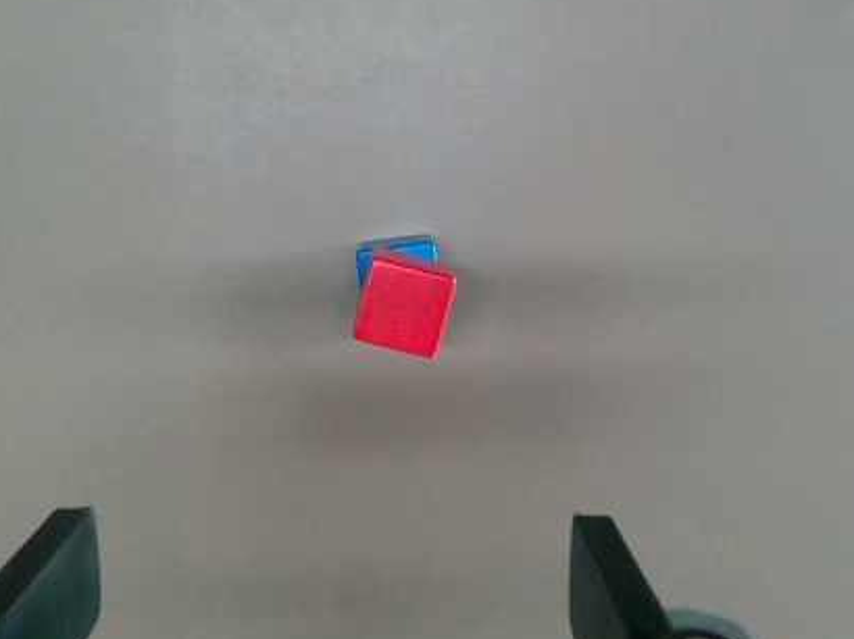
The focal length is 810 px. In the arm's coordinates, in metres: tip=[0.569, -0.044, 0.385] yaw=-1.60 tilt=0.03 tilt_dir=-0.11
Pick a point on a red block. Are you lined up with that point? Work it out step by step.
Red block: pixel (411, 292)
Going straight down, the gripper lands at: (369, 300)
Gap right in the picture ≈ 0.023 m
Gap up in the picture ≈ 0.005 m
Picture right, in the arm's axes = (cos(yaw), sin(yaw)) = (cos(-1.60), sin(-1.60)) = (-0.029, -1.000)
Picture up, in the arm's axes = (-sin(yaw), cos(yaw)) = (1.000, -0.029)
Move = gap right × picture right + gap up × picture up = 0.023 × (-0.029, -1.000) + 0.005 × (1.000, -0.029) = (0.004, -0.023) m
New position = tip + move = (0.569, -0.044) + (0.004, -0.023) = (0.573, -0.067) m
Length of the move = √(0.004² + (-0.023)²) = 0.023 m
Lined up (within 0.02 m)? 0.023 ≥ 0.02, so no
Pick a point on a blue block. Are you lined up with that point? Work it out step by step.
Blue block: pixel (419, 246)
Going straight down, the gripper lands at: (369, 300)
Gap right in the picture ≈ 0.030 m
Gap up in the picture ≈ 0.026 m
Picture right, in the arm's axes = (cos(yaw), sin(yaw)) = (cos(-1.60), sin(-1.60)) = (-0.029, -1.000)
Picture up, in the arm's axes = (-sin(yaw), cos(yaw)) = (1.000, -0.029)
Move = gap right × picture right + gap up × picture up = 0.030 × (-0.029, -1.000) + 0.026 × (1.000, -0.029) = (0.025, -0.031) m
New position = tip + move = (0.569, -0.044) + (0.025, -0.031) = (0.594, -0.075) m
Length of the move = √(0.025² + (-0.031)²) = 0.040 m
Lined up (within 0.02 m)? 0.040 ≥ 0.02, so no
